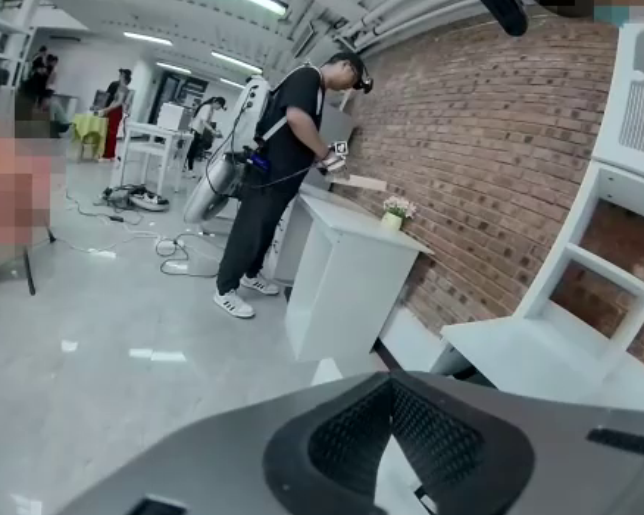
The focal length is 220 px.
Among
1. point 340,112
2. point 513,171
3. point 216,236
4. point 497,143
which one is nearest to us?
point 513,171

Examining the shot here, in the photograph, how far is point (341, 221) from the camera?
0.941m

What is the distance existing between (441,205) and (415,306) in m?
0.586

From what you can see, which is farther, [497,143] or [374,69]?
[374,69]

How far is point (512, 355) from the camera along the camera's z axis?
289 mm

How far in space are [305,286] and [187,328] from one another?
2.114ft

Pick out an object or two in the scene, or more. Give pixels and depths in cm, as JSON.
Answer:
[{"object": "white cabinet", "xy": [343, 274], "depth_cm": 93.5}, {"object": "person", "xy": [278, 172], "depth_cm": 110.4}]

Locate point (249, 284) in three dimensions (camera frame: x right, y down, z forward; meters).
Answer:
(-0.503, 0.185, 1.551)

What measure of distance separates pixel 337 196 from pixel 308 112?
2.957 ft

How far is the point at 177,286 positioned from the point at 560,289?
191.0 cm

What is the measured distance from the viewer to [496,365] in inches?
10.22

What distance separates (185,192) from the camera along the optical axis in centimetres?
301.3

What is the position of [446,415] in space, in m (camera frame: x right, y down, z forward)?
(0.038, 0.054, 0.056)

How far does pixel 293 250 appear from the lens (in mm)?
1714

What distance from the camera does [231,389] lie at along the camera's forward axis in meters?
0.866

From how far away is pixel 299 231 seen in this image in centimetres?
166.4

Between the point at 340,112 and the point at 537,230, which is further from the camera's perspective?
the point at 340,112

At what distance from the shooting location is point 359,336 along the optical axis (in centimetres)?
116.2
